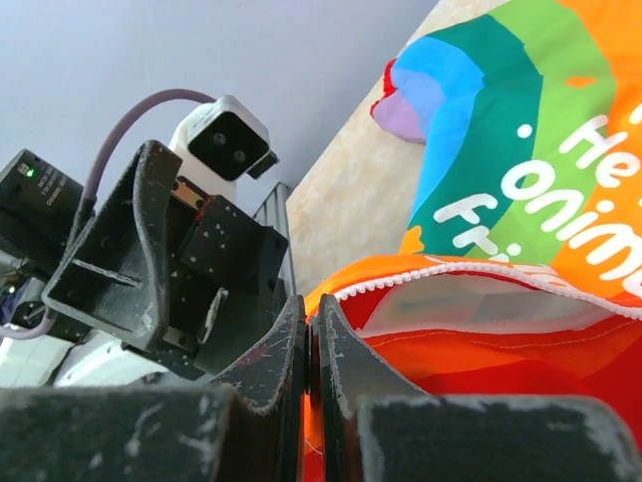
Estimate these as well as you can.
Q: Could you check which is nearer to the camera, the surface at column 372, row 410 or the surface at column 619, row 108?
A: The surface at column 372, row 410.
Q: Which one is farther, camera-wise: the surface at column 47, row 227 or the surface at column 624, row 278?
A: The surface at column 47, row 227.
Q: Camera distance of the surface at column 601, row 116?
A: 22.2 cm.
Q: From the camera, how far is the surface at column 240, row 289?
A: 25.5 cm.
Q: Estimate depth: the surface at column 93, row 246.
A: 21.0 cm.
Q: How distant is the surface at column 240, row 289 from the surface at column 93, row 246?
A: 8.1 cm.
